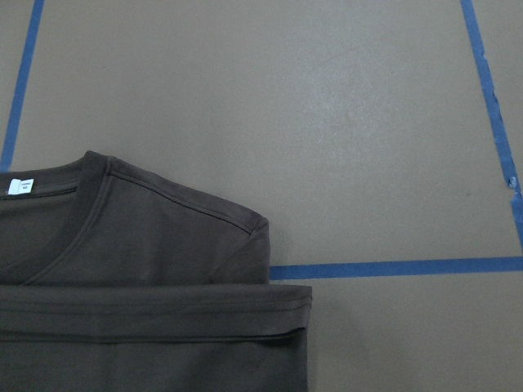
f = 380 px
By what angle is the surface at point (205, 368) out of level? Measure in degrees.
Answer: About 2°.
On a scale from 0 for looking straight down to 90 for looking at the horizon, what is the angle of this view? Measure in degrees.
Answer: About 19°.
